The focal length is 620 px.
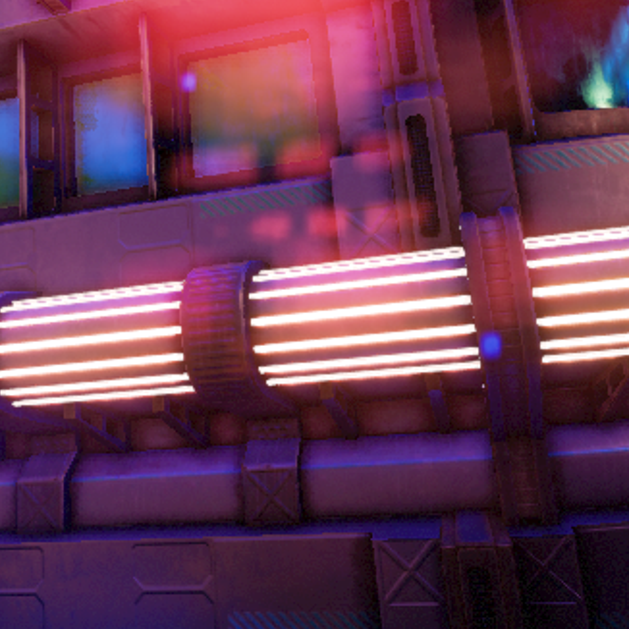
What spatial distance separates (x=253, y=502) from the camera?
15.4 feet

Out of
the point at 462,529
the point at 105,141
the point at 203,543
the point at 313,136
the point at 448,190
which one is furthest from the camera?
the point at 105,141

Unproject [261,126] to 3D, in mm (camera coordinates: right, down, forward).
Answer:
(-457, -1641, 5132)

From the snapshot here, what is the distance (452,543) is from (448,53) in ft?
11.0

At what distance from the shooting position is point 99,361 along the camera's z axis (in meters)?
4.13

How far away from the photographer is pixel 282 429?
190 inches

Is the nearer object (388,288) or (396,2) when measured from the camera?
(388,288)

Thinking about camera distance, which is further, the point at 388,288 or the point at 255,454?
the point at 255,454

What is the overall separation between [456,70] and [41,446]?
4.44 m

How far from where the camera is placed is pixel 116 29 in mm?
4942

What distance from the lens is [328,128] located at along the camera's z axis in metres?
4.82

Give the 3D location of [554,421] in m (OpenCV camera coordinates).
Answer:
(1.65, 0.69, 4.45)

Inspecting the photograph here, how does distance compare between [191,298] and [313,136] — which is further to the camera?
[313,136]

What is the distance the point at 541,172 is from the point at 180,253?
261 centimetres

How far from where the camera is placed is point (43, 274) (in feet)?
15.9

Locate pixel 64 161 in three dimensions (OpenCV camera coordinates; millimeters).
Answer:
(-2251, -1402, 5415)

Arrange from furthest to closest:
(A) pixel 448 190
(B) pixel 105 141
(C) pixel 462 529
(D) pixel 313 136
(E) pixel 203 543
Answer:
(B) pixel 105 141 > (D) pixel 313 136 > (E) pixel 203 543 > (C) pixel 462 529 > (A) pixel 448 190

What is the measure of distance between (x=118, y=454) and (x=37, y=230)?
1.88 meters

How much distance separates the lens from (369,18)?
4587mm

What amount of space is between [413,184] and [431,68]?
853mm

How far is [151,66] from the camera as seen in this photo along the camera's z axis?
479 centimetres

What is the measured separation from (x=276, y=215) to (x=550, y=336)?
199 centimetres

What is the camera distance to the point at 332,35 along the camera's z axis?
4.66 metres
